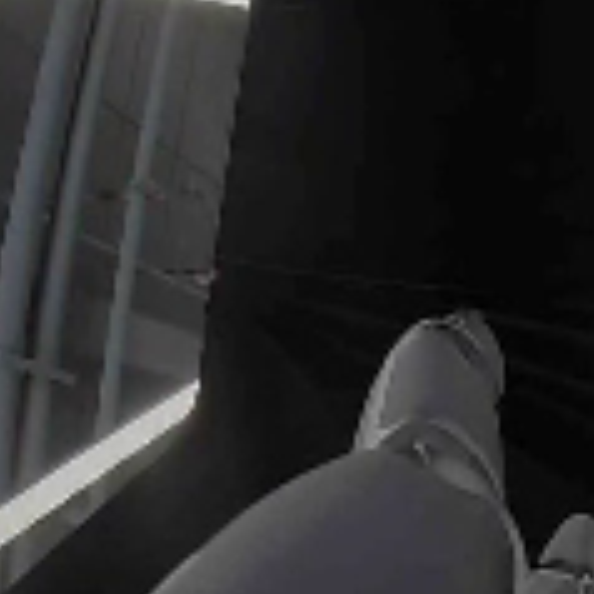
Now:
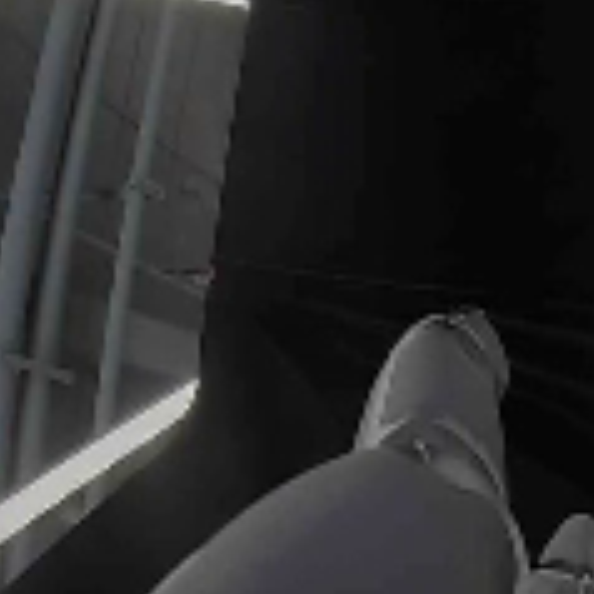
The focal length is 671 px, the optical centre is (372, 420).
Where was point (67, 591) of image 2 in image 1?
[70, 592]
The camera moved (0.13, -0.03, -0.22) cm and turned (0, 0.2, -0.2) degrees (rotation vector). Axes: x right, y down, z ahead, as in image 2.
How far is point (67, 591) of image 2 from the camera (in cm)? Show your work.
In image 1: (70, 592)
Lens distortion: too large to triangulate
Depth ≈ 122.3 cm
